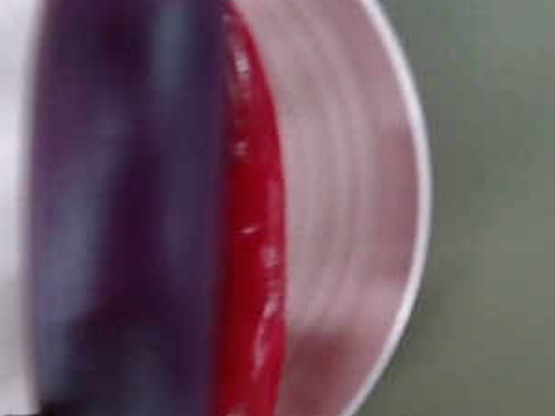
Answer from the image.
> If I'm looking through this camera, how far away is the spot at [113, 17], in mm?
124 millimetres.
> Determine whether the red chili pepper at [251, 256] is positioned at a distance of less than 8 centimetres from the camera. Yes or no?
No.
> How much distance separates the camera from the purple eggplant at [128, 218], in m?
0.13 metres.
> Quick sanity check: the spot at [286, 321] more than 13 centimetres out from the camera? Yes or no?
Yes.
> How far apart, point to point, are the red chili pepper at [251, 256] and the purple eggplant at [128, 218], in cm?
5 centimetres.
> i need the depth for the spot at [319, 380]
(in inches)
8 inches.
